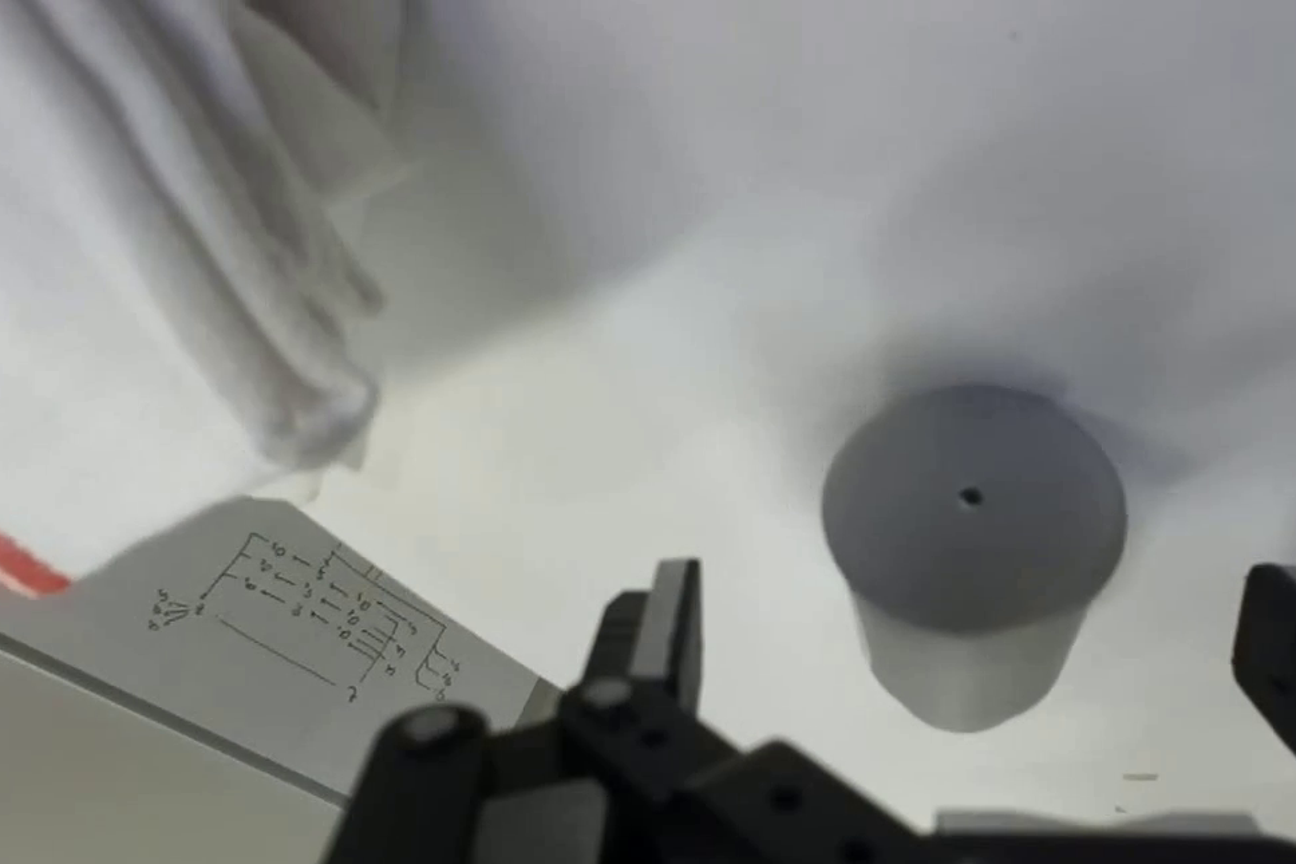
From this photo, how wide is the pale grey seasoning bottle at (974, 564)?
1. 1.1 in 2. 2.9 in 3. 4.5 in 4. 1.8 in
4

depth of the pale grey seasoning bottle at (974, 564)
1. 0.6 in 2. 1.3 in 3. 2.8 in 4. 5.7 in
4

